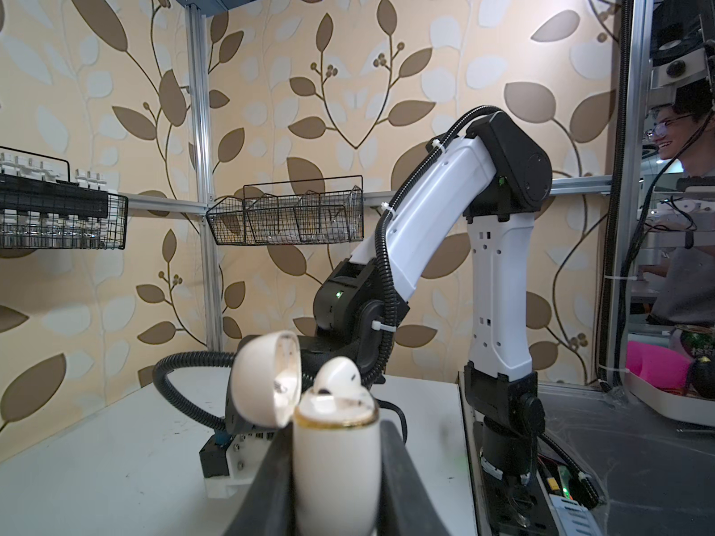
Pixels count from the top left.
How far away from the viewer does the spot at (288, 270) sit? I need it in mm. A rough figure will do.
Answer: ~863 mm
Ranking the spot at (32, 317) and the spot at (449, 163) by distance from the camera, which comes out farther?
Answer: The spot at (32, 317)
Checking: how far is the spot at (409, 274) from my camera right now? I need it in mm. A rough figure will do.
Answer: ~278 mm
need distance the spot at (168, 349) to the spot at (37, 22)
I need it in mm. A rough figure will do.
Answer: ~680 mm
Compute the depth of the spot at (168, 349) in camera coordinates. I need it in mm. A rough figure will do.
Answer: ~773 mm
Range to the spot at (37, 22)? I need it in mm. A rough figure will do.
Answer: ~502 mm
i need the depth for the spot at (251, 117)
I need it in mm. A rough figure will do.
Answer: ~842 mm
